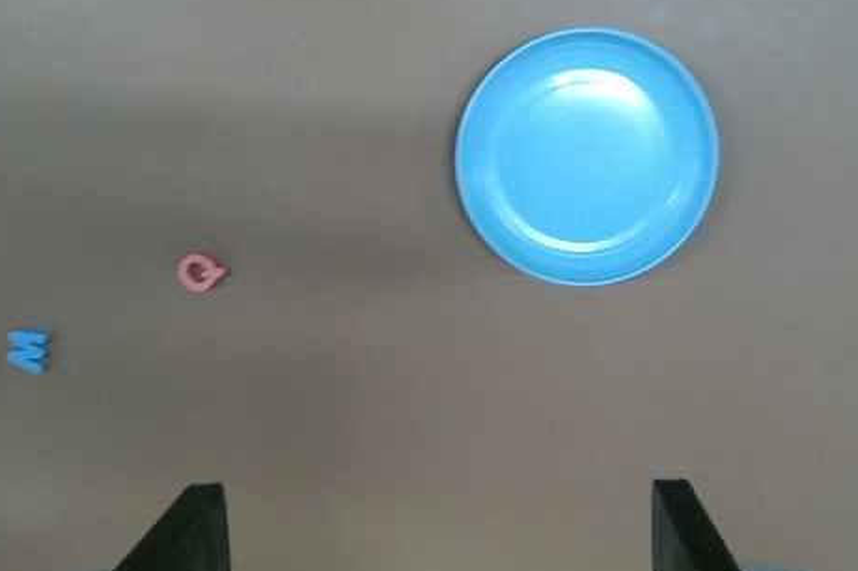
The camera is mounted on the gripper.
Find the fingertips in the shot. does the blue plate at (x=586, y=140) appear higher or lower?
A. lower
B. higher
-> B
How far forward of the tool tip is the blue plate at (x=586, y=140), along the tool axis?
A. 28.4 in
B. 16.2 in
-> B
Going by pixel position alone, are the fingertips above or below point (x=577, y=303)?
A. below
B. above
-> A
